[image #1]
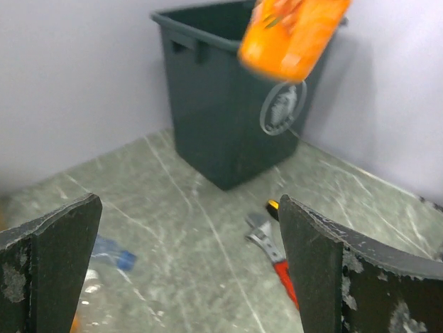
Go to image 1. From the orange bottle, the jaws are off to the left as seen in the photo.
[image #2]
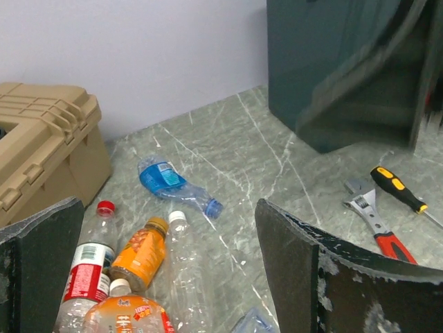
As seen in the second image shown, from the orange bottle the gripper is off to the right.
